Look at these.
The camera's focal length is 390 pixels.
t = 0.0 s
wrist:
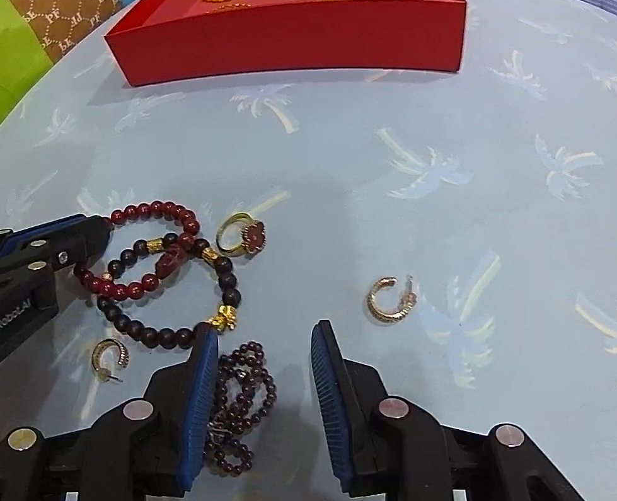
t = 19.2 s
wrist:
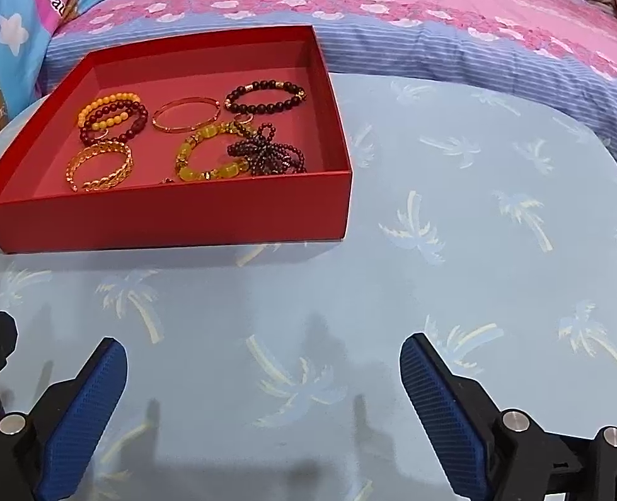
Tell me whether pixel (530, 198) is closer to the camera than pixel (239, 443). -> No
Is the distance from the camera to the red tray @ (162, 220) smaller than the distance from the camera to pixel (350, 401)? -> No
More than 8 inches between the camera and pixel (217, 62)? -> Yes
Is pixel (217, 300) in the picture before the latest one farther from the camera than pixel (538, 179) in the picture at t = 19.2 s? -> No
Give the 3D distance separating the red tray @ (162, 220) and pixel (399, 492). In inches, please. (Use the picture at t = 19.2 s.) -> 7.1 inches
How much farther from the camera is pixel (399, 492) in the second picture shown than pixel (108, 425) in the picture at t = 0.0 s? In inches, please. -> 2.9 inches
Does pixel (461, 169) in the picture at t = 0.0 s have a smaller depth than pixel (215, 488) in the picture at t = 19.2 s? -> No
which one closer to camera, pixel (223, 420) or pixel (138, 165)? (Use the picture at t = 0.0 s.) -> Pixel (223, 420)
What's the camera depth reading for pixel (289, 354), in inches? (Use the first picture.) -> 5.7 inches
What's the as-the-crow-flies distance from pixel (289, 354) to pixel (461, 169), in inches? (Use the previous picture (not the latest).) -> 4.7 inches
